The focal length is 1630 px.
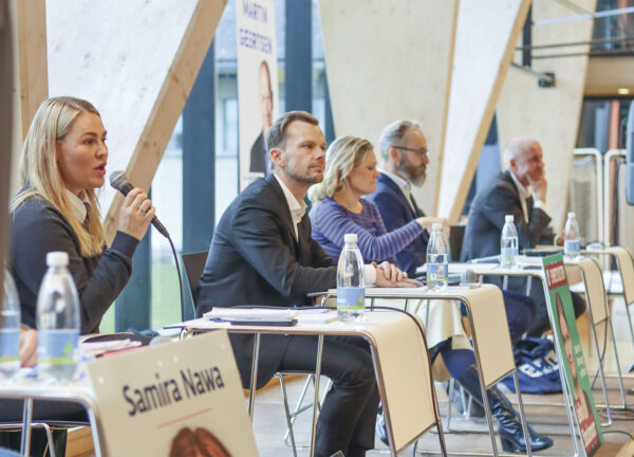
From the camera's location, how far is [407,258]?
791cm

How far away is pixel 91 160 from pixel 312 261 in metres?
1.72

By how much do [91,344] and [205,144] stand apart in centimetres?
697

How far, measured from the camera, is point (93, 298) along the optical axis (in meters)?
3.86

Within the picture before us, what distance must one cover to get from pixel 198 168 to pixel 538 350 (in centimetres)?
254

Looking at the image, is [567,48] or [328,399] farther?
[567,48]

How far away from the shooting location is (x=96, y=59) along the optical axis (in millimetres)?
6180

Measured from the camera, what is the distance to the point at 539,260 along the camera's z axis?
25.6 feet

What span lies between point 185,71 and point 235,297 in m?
1.42

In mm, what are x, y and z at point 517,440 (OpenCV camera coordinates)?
(787, 833, 6402)

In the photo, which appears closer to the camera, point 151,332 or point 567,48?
point 151,332

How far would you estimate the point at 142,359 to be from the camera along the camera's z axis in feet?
8.45

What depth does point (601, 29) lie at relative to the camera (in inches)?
900

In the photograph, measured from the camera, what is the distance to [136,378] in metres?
2.55

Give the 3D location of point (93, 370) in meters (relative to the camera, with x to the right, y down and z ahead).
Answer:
(-0.33, 0.21, 2.40)

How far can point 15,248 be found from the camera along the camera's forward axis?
12.4 feet

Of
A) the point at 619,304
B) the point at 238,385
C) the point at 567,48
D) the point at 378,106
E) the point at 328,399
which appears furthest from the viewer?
the point at 567,48

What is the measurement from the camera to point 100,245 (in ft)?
14.6

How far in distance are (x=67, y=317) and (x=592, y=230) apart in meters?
18.1

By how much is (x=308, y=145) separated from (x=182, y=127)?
4.50 metres

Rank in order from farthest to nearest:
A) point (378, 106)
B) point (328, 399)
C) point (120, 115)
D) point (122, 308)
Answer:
1. point (378, 106)
2. point (122, 308)
3. point (120, 115)
4. point (328, 399)

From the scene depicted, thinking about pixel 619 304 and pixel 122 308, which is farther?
pixel 619 304

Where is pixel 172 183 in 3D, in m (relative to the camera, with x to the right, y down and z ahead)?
(-0.91, -0.28, 10.27)
